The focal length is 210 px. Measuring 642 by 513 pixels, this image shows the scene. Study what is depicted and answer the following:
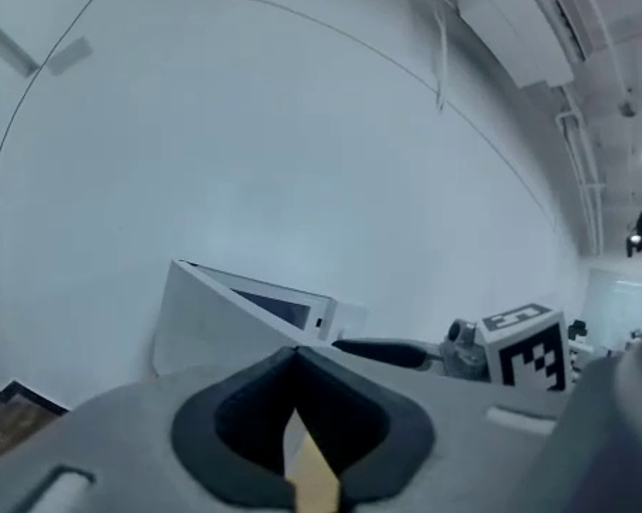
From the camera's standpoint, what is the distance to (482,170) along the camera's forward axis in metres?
1.170

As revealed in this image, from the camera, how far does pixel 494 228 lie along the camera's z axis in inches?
49.21

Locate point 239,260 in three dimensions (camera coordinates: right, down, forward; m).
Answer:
(-0.274, 0.016, 0.688)

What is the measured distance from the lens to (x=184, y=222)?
60.9 cm

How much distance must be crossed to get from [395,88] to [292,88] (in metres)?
0.550

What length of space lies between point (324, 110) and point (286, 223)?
491mm

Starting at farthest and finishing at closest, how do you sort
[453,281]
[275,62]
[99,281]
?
[453,281], [275,62], [99,281]

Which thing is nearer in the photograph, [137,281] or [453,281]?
[137,281]

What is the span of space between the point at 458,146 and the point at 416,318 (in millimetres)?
999

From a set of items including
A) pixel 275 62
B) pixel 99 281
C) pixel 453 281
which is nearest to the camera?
pixel 99 281

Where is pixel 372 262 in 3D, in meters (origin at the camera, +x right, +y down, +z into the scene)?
(0.215, 0.024, 0.888)

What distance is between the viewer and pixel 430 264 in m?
1.017

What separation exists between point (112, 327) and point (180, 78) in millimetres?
946

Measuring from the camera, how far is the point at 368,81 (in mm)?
821

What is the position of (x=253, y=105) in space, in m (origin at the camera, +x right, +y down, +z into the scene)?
(-0.235, -0.555, 0.652)

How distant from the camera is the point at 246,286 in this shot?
1.394 feet

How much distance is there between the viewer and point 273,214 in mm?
719

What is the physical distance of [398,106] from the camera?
2.916 ft

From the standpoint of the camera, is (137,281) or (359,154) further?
(359,154)

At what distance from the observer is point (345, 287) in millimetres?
853

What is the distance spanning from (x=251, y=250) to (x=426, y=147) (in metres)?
0.975

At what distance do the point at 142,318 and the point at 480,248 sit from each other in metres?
1.729
